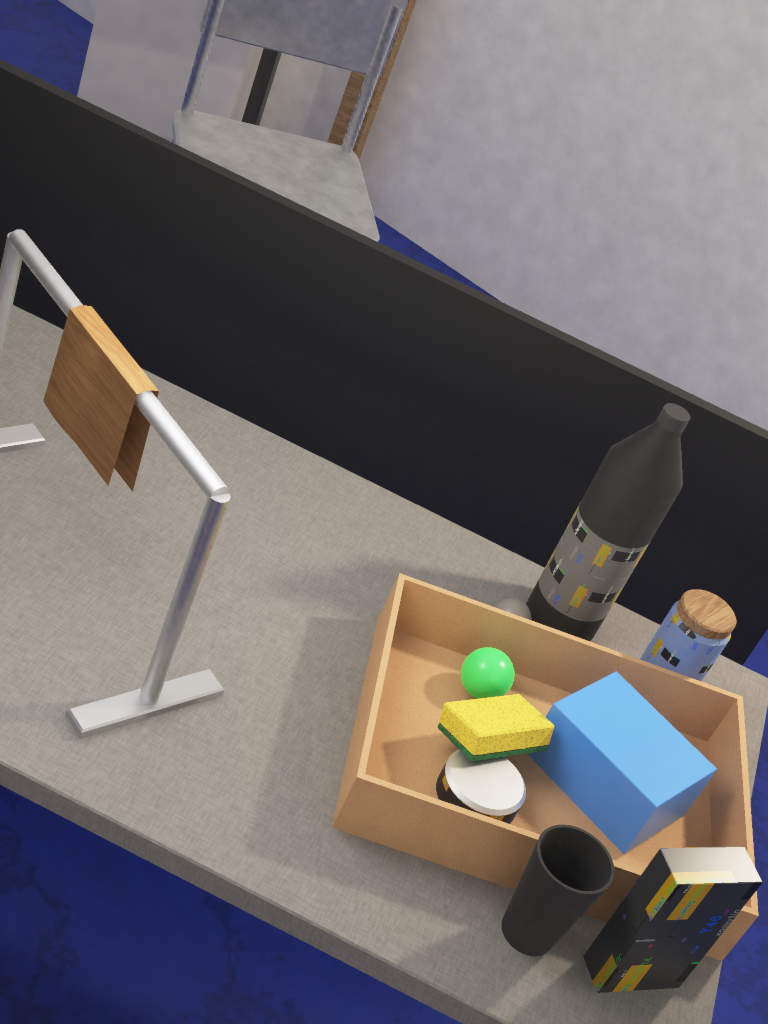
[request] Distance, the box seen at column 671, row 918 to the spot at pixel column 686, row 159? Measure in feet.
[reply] 9ft
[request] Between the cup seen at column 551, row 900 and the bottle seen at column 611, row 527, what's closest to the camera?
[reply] the cup
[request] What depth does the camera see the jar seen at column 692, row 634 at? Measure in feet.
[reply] 5ft
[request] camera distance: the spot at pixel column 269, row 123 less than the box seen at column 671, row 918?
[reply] nope
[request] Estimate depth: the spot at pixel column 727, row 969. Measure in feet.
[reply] 9ft
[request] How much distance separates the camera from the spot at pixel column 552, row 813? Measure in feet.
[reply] 5ft
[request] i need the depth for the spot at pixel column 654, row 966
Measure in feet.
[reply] 5ft
